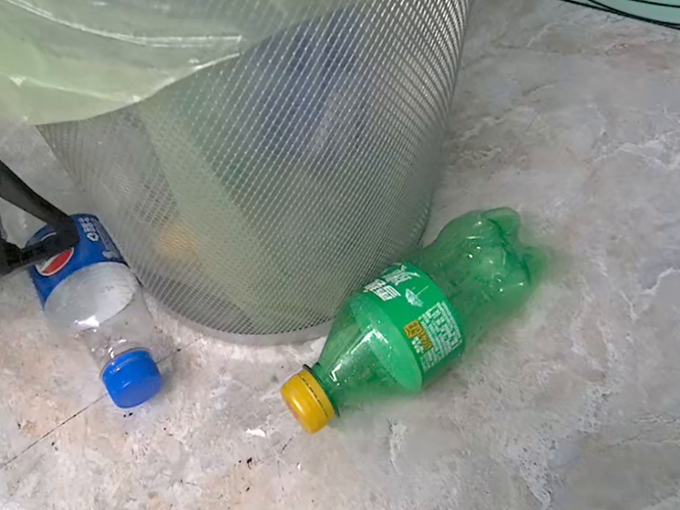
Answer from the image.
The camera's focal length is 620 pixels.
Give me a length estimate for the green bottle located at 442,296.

6.2 inches

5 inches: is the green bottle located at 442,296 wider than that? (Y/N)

N

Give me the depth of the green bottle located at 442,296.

12.6 inches

